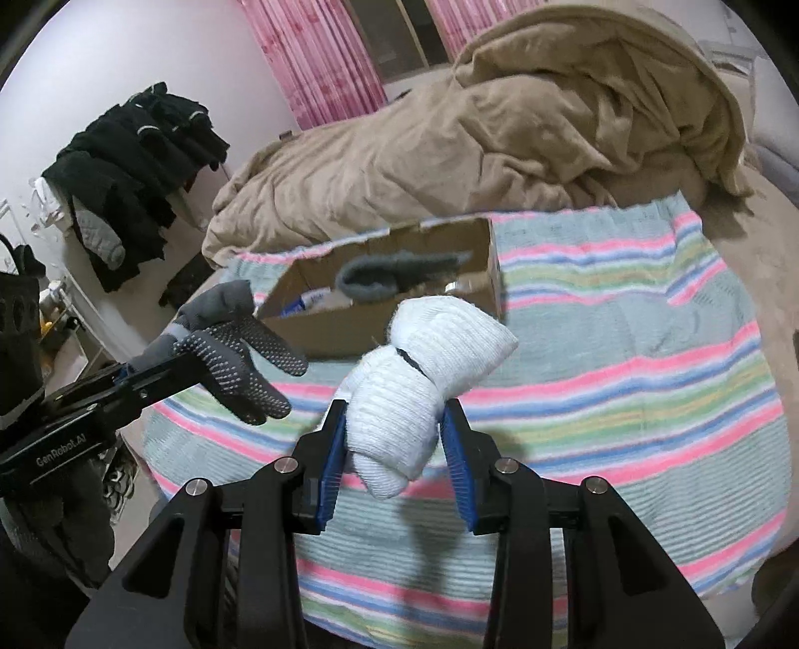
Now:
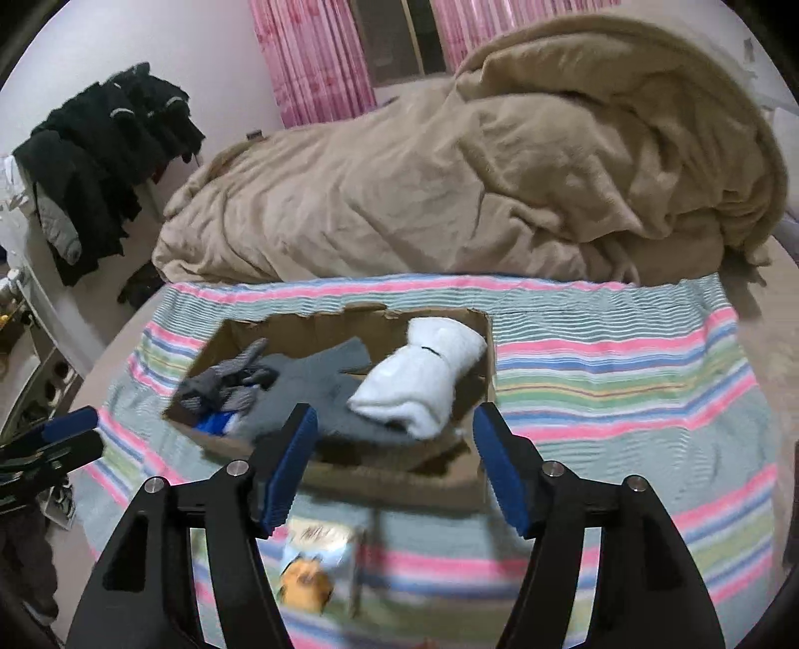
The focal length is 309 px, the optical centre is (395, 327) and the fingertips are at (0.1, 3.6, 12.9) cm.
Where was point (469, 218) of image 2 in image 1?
[474, 172]
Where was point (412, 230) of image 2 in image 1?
[433, 186]
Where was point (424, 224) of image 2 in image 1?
[441, 180]
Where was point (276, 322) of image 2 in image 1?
[339, 252]
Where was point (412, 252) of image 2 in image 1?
[435, 203]
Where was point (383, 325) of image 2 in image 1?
[420, 237]
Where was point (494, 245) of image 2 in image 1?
[494, 188]
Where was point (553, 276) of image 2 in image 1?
[545, 209]
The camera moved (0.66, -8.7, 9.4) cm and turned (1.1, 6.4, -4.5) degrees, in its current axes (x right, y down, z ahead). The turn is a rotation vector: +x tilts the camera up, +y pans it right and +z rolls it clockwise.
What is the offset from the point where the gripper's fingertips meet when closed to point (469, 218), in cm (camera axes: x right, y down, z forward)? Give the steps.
Match in image 1: (474, 172)
Lens distortion: too large to triangulate
Depth by eye ≈ 29.3 cm
Right of the camera ≈ 7.5 cm
Down from the camera ≈ -11.0 cm
From the fingertips = (right, down, depth) − fingertips = (7.5, -11.0, 29.3) − (0.1, 3.6, 12.9) = (7.4, -14.6, 16.4) cm
Between the fingers? no
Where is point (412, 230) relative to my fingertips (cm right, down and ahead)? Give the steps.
Match in image 1: (433, 186)
Lens distortion: too large to triangulate
Depth by eye ≈ 32.3 cm
Right of the camera ≈ 1.9 cm
Down from the camera ≈ -10.5 cm
From the fingertips = (right, down, depth) − fingertips = (1.9, -10.5, 32.3) − (0.1, 3.6, 12.9) = (1.8, -14.1, 19.4) cm
Between the fingers? no
